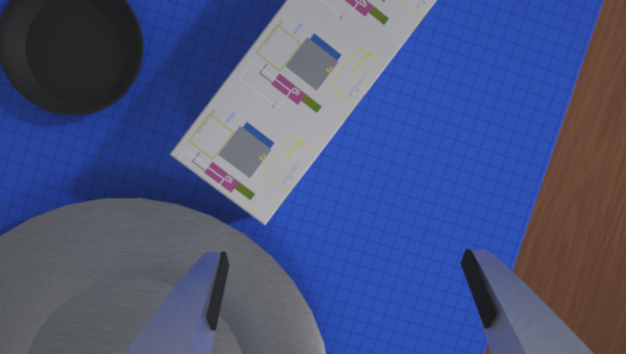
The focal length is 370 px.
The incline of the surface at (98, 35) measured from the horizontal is 0 deg.
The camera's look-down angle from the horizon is 86 deg.
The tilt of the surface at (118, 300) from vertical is 90 deg.
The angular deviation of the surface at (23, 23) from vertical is 44 deg.
